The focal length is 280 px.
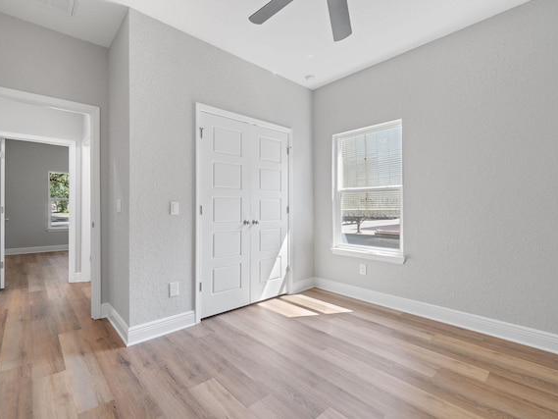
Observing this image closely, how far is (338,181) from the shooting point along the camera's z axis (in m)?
3.81

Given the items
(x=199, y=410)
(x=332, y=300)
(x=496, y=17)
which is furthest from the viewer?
(x=332, y=300)

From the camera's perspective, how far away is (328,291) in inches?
151

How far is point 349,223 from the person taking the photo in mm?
3724

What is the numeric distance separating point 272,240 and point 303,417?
211 cm

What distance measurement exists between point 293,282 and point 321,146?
1885mm

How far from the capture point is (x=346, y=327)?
8.93 feet

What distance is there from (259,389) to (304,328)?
3.22 ft

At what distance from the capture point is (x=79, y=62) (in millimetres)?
2755

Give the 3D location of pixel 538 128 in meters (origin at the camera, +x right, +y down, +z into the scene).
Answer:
(2.09, -0.66, 2.36)

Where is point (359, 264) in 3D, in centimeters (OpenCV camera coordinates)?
(98, 67, 352)

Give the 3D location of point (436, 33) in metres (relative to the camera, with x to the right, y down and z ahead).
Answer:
(1.52, -1.69, 2.79)

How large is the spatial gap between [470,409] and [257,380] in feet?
4.10

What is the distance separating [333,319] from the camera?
9.55 feet

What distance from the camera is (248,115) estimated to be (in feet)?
10.7

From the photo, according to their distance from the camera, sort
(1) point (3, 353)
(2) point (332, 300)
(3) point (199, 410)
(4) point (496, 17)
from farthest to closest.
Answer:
(2) point (332, 300) → (4) point (496, 17) → (1) point (3, 353) → (3) point (199, 410)

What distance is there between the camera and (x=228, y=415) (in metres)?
1.56

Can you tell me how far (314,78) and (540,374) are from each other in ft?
11.6

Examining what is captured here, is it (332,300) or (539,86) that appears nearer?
(539,86)

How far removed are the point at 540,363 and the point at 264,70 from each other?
12.2ft

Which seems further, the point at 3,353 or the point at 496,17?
the point at 496,17

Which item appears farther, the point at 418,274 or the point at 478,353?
the point at 418,274

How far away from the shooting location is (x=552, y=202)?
2304 mm
